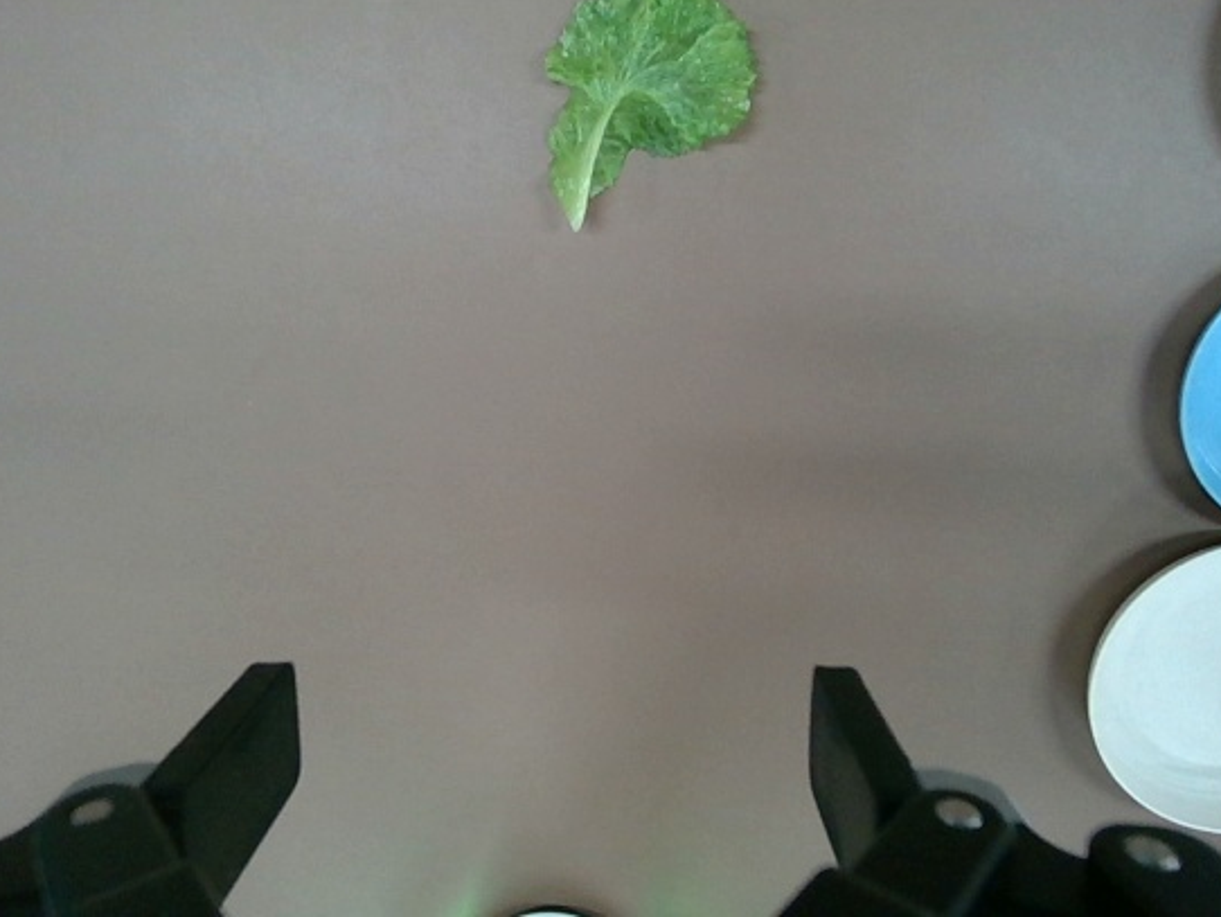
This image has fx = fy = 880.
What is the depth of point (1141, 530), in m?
0.611
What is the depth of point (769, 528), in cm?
62.3
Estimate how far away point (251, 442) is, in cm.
62.8
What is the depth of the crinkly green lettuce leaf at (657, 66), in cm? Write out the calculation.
Actual size ~ 13.6 cm
Opposite edges: (550, 134), (733, 18)
Apparent size = sqrt((733 - 550)**2 + (134 - 18)**2) = 217 px
Depth = focal length * actual size / apparent size = 880 * 13.6 / 217 = 55.2 cm
